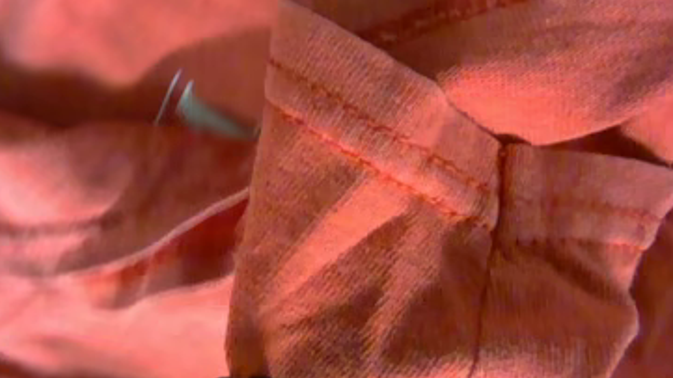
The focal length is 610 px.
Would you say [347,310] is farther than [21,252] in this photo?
No

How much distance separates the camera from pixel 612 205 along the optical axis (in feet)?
0.426

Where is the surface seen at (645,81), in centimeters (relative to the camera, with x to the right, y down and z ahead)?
(5.8, -2.0, 12.4)

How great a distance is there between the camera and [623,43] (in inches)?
4.75

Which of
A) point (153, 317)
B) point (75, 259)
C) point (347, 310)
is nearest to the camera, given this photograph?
point (347, 310)

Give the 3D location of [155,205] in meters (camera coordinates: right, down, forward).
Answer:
(-0.046, 0.004, 0.150)

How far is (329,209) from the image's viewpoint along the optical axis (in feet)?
0.346

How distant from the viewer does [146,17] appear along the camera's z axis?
15.5 cm

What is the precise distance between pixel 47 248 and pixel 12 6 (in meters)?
0.066

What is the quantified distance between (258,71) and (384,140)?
0.215 ft

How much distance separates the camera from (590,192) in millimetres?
128

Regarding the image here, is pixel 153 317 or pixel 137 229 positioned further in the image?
pixel 153 317

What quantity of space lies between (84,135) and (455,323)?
0.330 feet

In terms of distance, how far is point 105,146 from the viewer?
0.491 feet

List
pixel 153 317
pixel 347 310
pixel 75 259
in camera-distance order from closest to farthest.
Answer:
pixel 347 310
pixel 75 259
pixel 153 317

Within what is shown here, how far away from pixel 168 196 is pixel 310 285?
0.203ft

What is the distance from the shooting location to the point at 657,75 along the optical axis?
12.4 centimetres

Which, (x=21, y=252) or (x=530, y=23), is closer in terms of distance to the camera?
(x=530, y=23)

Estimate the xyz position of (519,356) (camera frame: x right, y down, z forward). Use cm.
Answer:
(3.4, 3.2, 12.0)

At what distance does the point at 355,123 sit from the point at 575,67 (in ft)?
0.146

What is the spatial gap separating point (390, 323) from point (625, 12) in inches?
2.81

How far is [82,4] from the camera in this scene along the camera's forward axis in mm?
153

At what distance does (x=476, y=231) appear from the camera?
0.122 meters
